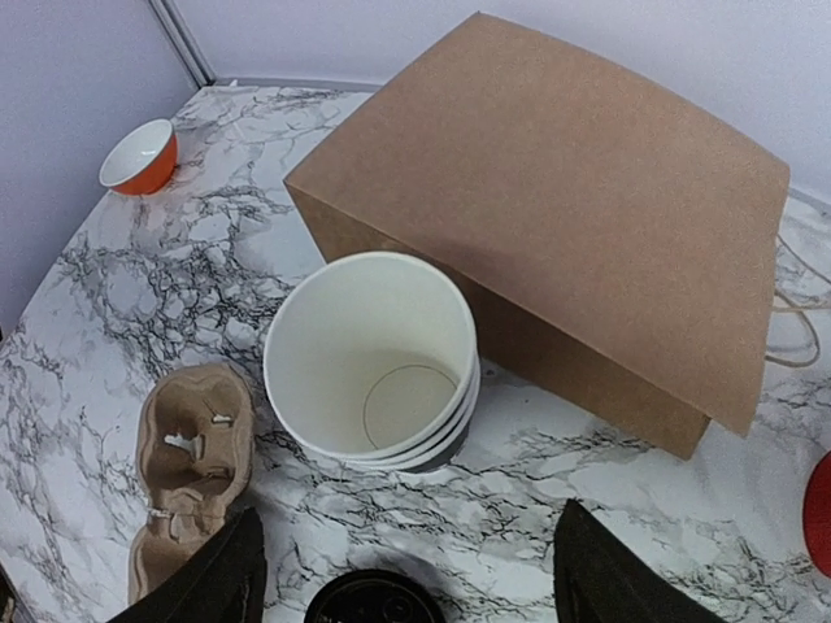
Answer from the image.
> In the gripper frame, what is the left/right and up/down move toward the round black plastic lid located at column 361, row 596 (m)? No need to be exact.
The alignment correction needed for the round black plastic lid located at column 361, row 596 in the gripper's frame is 0.03 meters to the left and 0.18 meters down.
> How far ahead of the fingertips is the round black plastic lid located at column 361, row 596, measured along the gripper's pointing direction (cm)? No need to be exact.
Depth-wise, along the approach, the round black plastic lid located at column 361, row 596 lies in front of the fingers by 8 centimeters.
